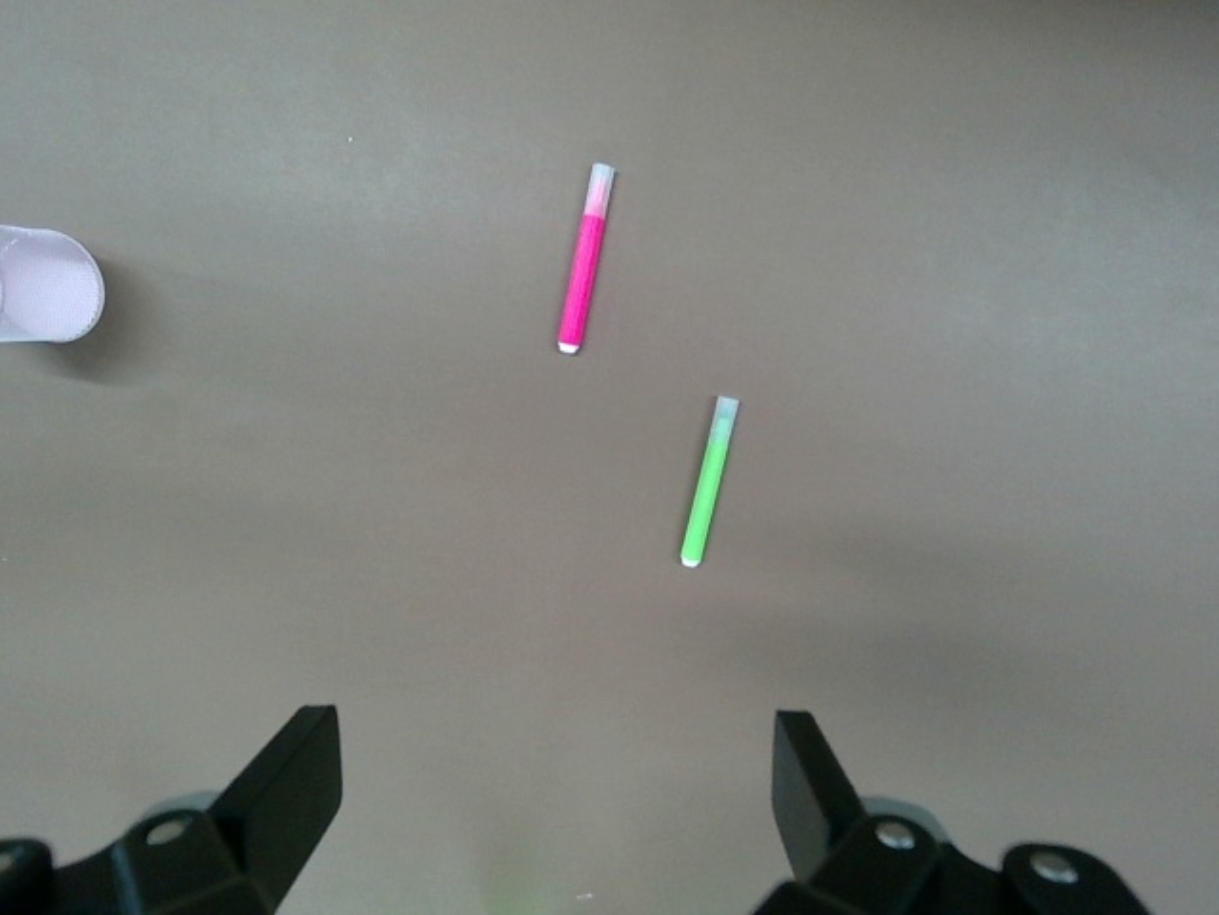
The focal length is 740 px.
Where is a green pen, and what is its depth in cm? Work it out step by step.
Pixel: (726, 405)
Opposite edges: (688, 567), (729, 396)
Size in pixels = sqrt((729 - 688)**2 + (567 - 396)**2) = 176 px
Actual size ~ 13.3 cm
Depth = focal length * actual size / size in pixels = 740 * 13.3 / 176 = 55.9 cm
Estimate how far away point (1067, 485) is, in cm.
55.3
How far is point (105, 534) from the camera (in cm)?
58.7
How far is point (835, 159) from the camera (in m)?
0.515
